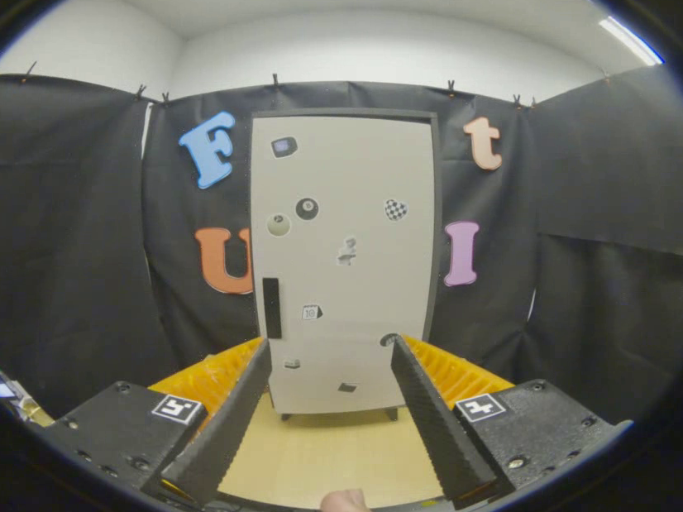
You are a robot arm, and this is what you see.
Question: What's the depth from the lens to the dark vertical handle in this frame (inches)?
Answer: 20.1

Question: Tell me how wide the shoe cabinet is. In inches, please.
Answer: 14.2

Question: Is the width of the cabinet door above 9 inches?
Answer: Yes

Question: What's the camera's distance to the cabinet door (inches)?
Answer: 18.9

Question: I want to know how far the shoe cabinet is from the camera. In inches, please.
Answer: 19.8

